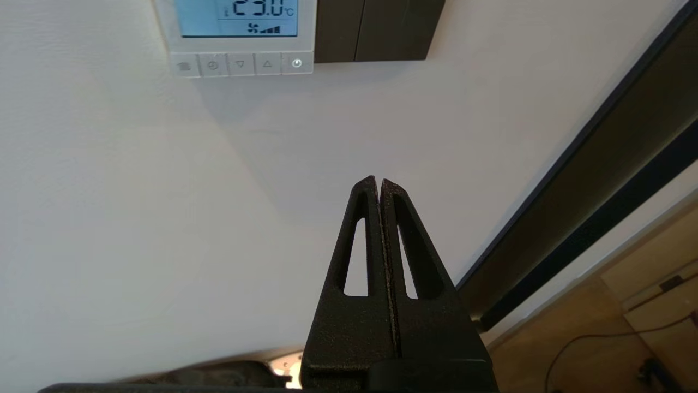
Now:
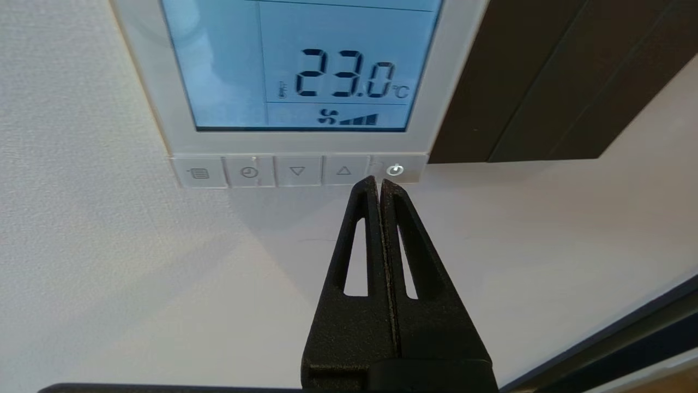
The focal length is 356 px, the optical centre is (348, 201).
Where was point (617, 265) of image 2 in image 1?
[482, 156]
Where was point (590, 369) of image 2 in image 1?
[515, 289]
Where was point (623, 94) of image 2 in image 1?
[422, 11]
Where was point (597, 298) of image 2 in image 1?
[481, 191]
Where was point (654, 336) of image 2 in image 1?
[555, 250]
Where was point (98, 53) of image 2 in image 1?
out of view
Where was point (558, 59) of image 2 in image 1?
out of view
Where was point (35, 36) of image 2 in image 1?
out of view
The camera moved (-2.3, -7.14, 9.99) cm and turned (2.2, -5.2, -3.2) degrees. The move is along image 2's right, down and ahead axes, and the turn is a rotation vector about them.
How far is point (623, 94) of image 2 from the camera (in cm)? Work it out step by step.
Same point in image 1: (422, 11)
Lens distortion: small
Without the rotation = (422, 11) rotated by (-2.2, 5.2, 3.2) degrees = (465, 29)
Disparity in x = 465 - 623 = -158 px
Pixels from centre = 465 - 348 = 117 px
Depth = (focal length × move right - pixels from centre × move ahead) / disparity = (356 × (-2.3) - 117 × 9.99) / (-158) = (-818.8 - 1168.83) / (-158) = -1987.63 / (-158) = 12.6 cm
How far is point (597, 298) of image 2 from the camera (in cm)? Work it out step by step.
Same point in image 1: (481, 191)
Lens distortion: small
Without the rotation = (481, 191) rotated by (-2.2, 5.2, 3.2) degrees = (519, 213)
Disparity in y = 213 - 298 = -85 px
Pixels from centre = 213 - 201 = 12 px
Depth = (focal length × move down - pixels from centre × move ahead) / disparity = (356 × (-7.14) - 12 × 9.99) / (-85) = (-2541.84 - 119.88) / (-85) = -2661.72 / (-85) = 31.3 cm
